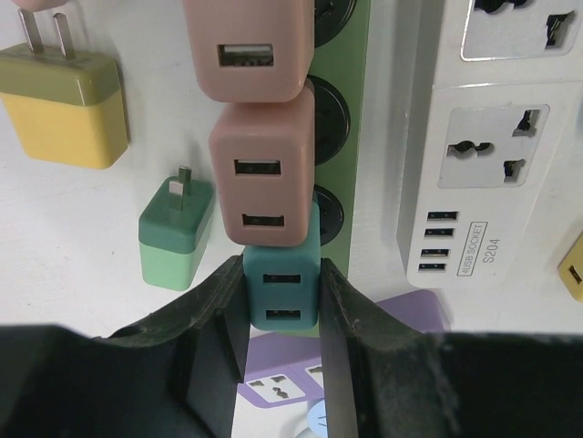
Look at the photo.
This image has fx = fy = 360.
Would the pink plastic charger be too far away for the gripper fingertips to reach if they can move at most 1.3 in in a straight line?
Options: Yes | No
Yes
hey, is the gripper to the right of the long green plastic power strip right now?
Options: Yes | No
No
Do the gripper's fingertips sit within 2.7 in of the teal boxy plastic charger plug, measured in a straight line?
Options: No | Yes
Yes
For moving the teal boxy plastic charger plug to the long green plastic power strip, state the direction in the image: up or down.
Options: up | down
up
